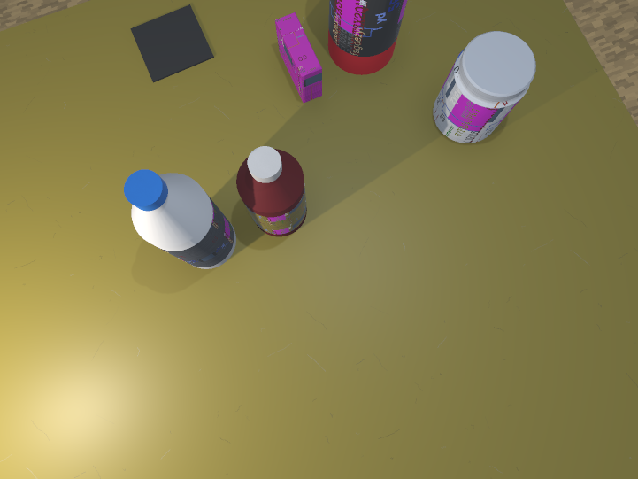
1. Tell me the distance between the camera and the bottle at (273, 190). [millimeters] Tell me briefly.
The depth at the bottle at (273, 190) is 417 millimeters.
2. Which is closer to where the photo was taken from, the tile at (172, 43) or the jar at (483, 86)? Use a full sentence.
In this photo, of the tile at (172, 43) and the jar at (483, 86), the one closer to the camera is the jar.
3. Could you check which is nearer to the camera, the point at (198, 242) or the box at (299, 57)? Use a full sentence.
Between the point at (198, 242) and the box at (299, 57), the one closer to the camera is the point at (198, 242).
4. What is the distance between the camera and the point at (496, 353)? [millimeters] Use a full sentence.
The camera is separated from the point at (496, 353) by 519 millimeters.
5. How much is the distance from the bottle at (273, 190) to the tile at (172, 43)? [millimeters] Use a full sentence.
The real-world distance between the bottle at (273, 190) and the tile at (172, 43) is approximately 320 millimeters.
